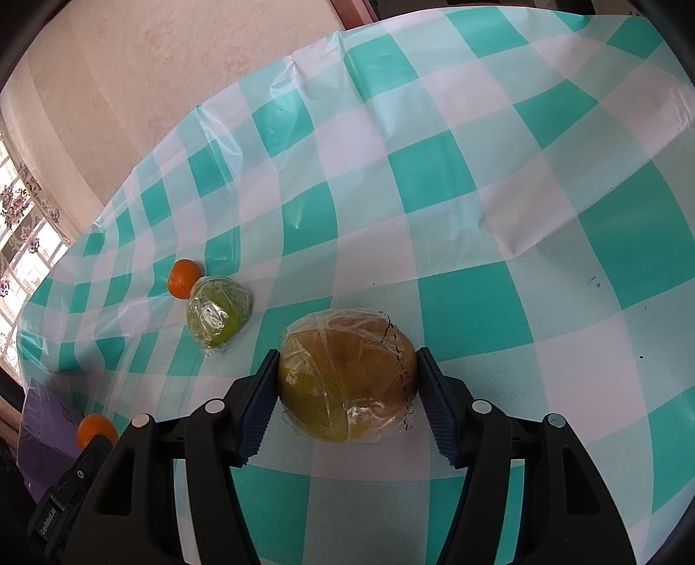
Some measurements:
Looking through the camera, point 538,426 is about six centimetres away.
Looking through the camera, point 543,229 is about twelve centimetres away.
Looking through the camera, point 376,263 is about eighteen centimetres away.
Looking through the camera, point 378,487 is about nine centimetres away.
